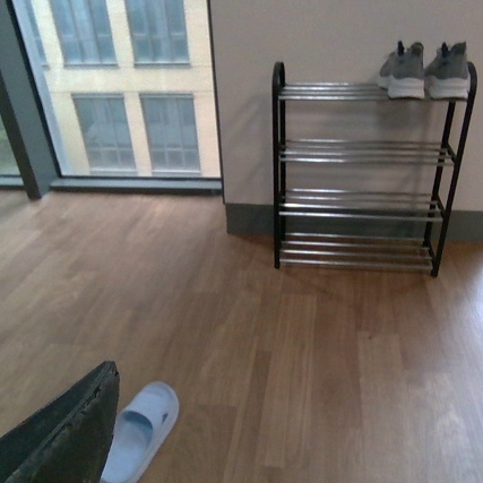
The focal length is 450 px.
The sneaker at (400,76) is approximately 0.11 m in width.
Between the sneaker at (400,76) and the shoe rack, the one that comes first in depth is the sneaker.
